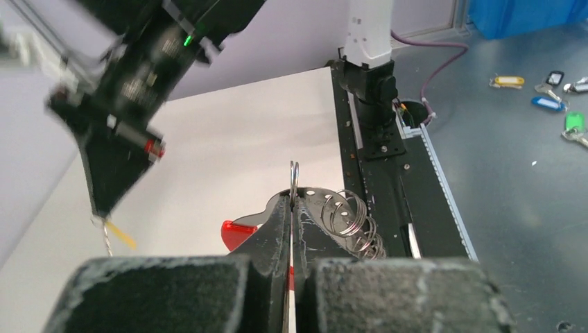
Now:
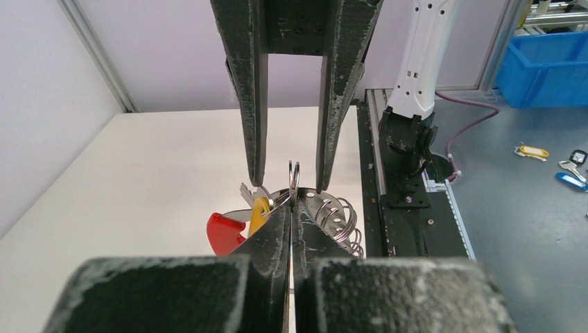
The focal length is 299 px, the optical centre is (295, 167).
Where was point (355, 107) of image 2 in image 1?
[329, 68]
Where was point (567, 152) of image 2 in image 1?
[543, 75]
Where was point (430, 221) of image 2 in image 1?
[406, 166]
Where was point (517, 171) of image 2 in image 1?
[493, 103]
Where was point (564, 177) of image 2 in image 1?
[540, 101]
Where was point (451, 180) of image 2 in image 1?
[427, 123]
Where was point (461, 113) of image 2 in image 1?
[435, 55]
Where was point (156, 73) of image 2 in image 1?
hidden
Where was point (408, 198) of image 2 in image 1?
[383, 148]
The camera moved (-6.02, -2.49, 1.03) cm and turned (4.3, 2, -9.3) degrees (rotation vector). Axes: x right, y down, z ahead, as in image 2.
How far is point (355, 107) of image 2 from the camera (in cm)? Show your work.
In image 1: (329, 68)
Lens distortion: small
Corrected for the turn = (329, 68) rotated by (-4.3, -2, 9.3) degrees = (331, 98)
Shift in x = 331 - 355 = -24 px
Pixels from centre = 331 - 295 = 36 px
Depth = (focal length * move right - pixels from centre * move ahead) / shift = (299 * (-6.02) - 36 * 1.03) / (-24) = (-1799.98 - 37.08) / (-24) = -1837.06 / (-24) = 76.5 cm
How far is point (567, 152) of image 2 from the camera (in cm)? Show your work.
In image 1: (543, 75)
Lens distortion: small
Corrected for the turn = (543, 75) rotated by (-4.3, -2, 9.3) degrees = (532, 140)
Shift in x = 532 - 567 = -35 px
Pixels from centre = 532 - 295 = 237 px
Depth = (focal length * move right - pixels from centre * move ahead) / shift = (299 * (-6.02) - 237 * 1.03) / (-35) = (-1799.98 - 244.11) / (-35) = -2044.09 / (-35) = 58.4 cm
